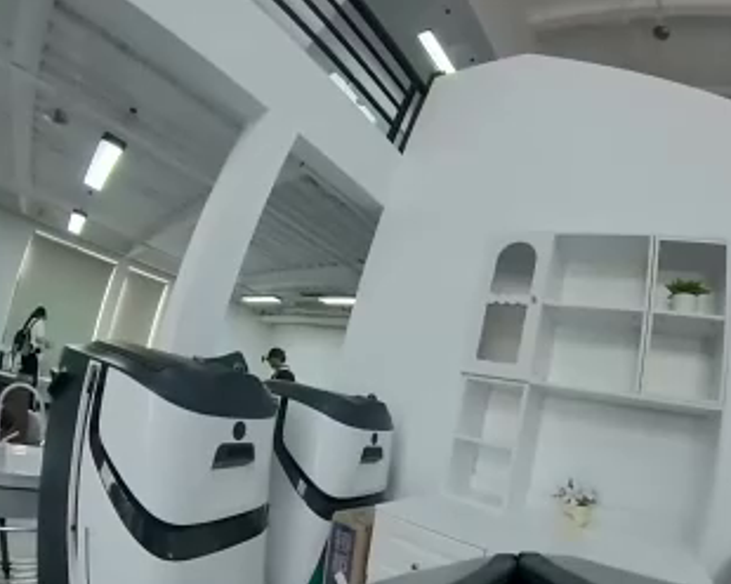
Query: Depth order question: does pixel (251, 274) come after pixel (479, 531) going away from the camera? (yes/no)
Result: yes
Query: i need the depth for the desk located at (470, 540)
Result: roughly 754 mm
Query: Camera-to-pixel (718, 561) range?
Result: roughly 562 mm
Query: In this picture, how far from the camera is pixel (689, 502)?
Result: roughly 725 mm
Query: Would you say pixel (517, 538) sits under 400 mm away from the camera? (yes/no)
Result: no
Query: need distance pixel (310, 547) to the desk located at (470, 540)
Result: roughly 717 mm
Query: Distance of pixel (310, 547) from camera < 2000 mm? (yes/no)
Result: yes
Query: Judging from the image, how far is pixel (517, 538) from pixel (718, 561)?
Result: roughly 805 mm
